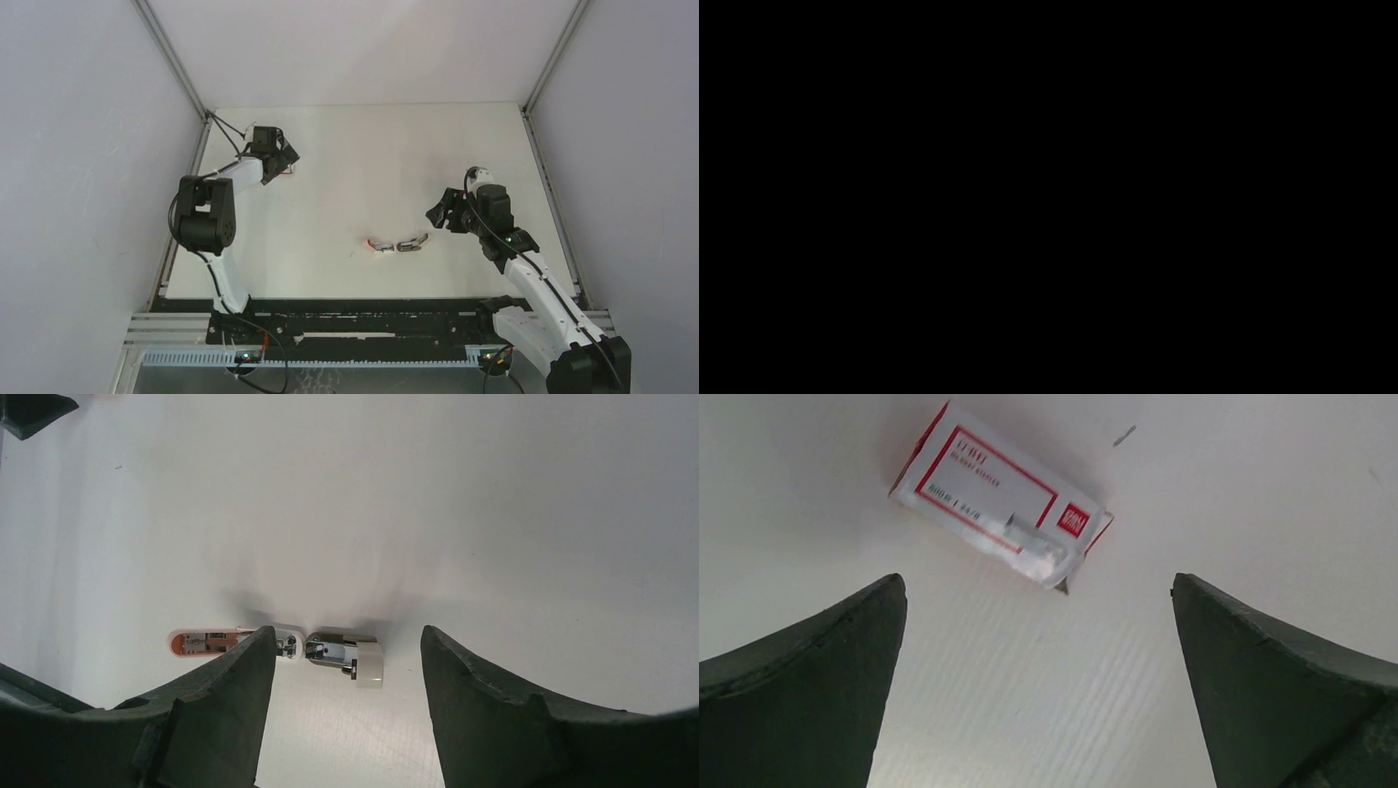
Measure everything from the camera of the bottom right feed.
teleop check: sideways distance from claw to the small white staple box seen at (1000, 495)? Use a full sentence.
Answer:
Measured sideways from the fingers, the position of the small white staple box seen at (1000, 495) is 1.3 cm left.
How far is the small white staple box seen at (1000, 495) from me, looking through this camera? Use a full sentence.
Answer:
The z-distance from the camera to the small white staple box seen at (1000, 495) is 15.9 cm.
